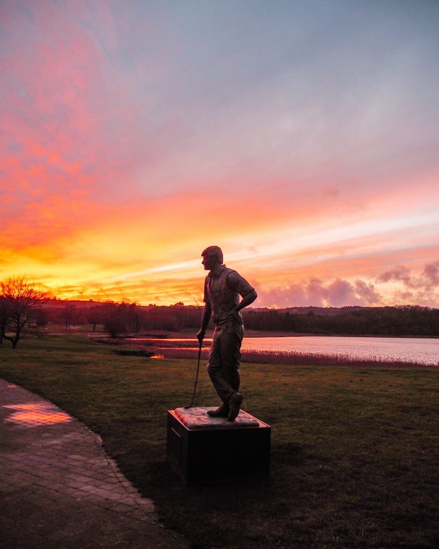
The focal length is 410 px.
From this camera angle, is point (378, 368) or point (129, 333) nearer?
point (378, 368)

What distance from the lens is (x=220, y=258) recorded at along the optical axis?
6207 millimetres

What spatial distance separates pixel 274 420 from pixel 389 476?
3.58 meters

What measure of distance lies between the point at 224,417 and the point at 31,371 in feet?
45.9

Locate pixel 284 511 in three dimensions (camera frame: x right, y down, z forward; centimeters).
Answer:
(74, 267, 461)

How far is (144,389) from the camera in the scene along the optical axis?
42.9 ft

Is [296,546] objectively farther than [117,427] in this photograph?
No

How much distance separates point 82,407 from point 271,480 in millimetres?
6605

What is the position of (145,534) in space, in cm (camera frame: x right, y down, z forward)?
(-72, 254, 400)

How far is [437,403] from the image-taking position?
34.4 ft

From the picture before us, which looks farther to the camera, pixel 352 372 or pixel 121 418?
pixel 352 372

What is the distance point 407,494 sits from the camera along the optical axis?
5.14m

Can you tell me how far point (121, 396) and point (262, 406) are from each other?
4.29m

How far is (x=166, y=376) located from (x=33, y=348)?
18826 mm

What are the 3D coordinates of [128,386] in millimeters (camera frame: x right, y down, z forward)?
(-3075, 3790, 13789)

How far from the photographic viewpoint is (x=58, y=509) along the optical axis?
450 centimetres

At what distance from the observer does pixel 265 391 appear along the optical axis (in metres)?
12.8

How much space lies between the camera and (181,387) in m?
13.4

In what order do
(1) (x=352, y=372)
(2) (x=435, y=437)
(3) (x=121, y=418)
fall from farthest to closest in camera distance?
(1) (x=352, y=372), (3) (x=121, y=418), (2) (x=435, y=437)

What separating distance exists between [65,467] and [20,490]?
947mm

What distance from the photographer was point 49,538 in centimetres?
387

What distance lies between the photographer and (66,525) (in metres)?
4.12

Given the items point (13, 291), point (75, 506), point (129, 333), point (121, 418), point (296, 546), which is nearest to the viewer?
point (296, 546)
